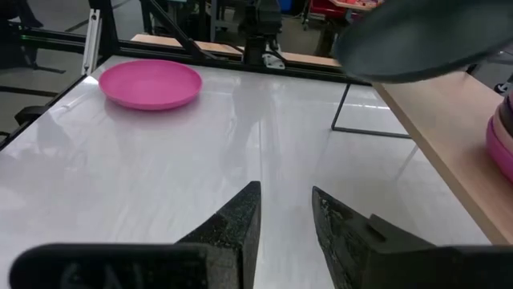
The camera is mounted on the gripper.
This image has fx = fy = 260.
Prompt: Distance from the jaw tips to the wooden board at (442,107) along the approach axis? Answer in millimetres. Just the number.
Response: 226

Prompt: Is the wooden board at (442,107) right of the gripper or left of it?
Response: right

